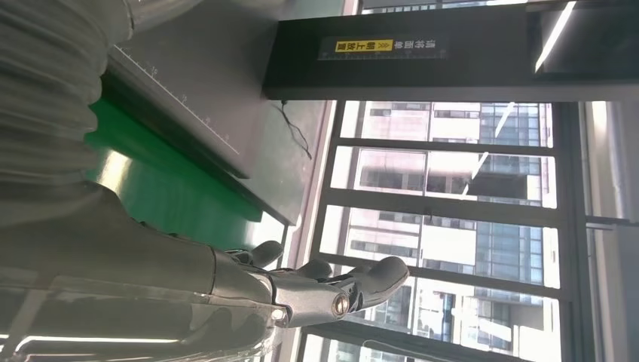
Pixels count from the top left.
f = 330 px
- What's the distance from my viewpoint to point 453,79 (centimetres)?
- Estimated at 45.1 cm.
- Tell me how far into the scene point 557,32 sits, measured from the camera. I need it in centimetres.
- Maybe 42.7 cm.
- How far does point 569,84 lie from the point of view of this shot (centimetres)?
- Roughly 40.4 cm from the viewpoint.
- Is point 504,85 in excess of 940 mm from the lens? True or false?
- false
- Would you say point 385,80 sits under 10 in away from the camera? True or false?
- false
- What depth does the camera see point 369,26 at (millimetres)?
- Around 518 mm.
